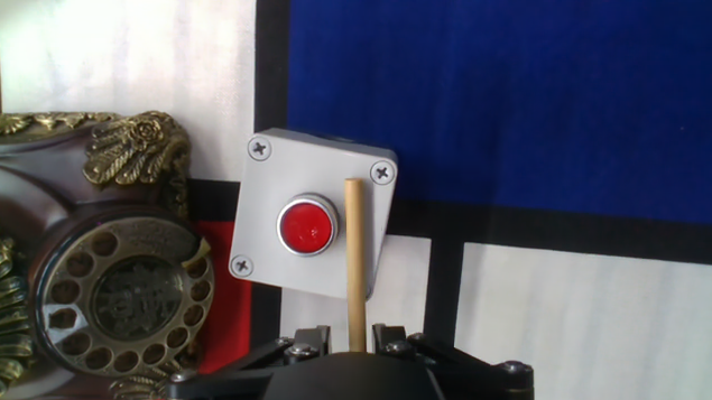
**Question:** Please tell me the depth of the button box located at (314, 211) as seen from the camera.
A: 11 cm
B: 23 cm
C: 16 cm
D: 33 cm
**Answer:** B: 23 cm

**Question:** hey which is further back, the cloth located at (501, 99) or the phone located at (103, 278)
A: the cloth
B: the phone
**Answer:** A: the cloth

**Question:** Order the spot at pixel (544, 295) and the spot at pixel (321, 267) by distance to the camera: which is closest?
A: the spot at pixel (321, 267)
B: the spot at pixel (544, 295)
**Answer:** A: the spot at pixel (321, 267)

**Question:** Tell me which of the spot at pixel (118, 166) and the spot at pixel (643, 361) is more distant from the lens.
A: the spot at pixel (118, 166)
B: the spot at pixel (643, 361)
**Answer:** B: the spot at pixel (643, 361)

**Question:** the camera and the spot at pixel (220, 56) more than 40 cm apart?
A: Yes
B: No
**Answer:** B: No

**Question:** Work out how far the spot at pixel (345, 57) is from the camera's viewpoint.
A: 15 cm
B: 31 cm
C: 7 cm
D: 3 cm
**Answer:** B: 31 cm

